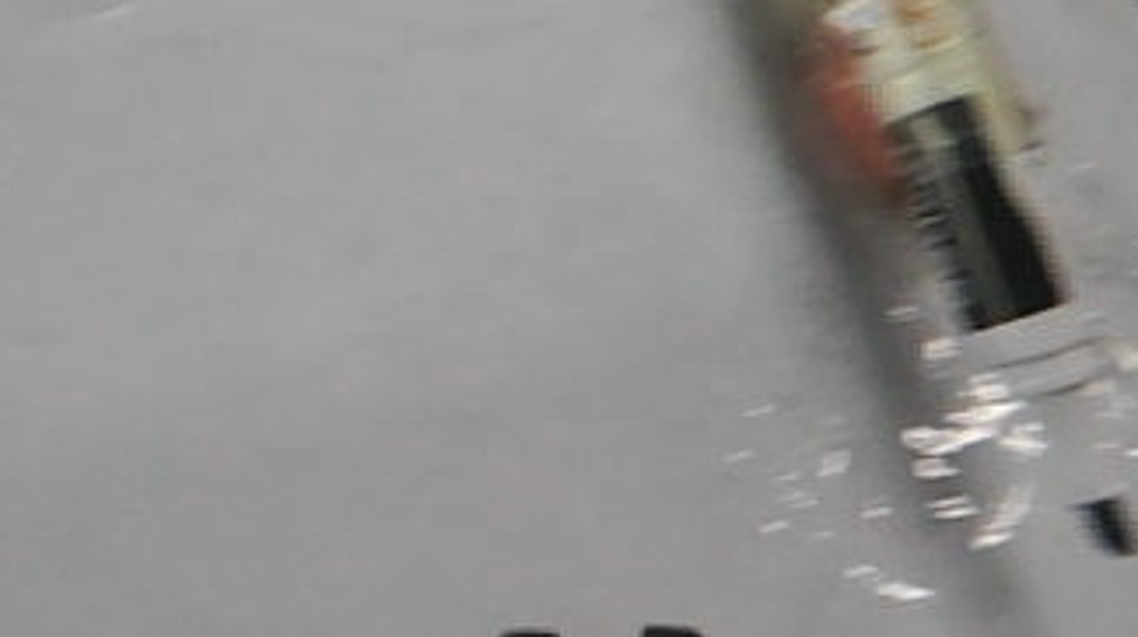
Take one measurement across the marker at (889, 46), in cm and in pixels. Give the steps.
Physical size ~ 2.3 cm
Edges: (806, 76), (981, 15)
Size in pixels = sqrt((981 - 806)**2 + (76 - 15)**2) = 185 px
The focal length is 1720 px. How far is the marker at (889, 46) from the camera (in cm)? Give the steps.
Depth = focal length * physical size / size in pixels = 1720 * 2.3 / 185 = 21.4 cm
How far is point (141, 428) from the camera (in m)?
0.177
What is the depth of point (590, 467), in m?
0.196
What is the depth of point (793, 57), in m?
0.222
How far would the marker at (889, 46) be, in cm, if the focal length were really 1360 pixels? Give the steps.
Depth = focal length * physical size / size in pixels = 1360 * 2.3 / 185 = 16.9 cm
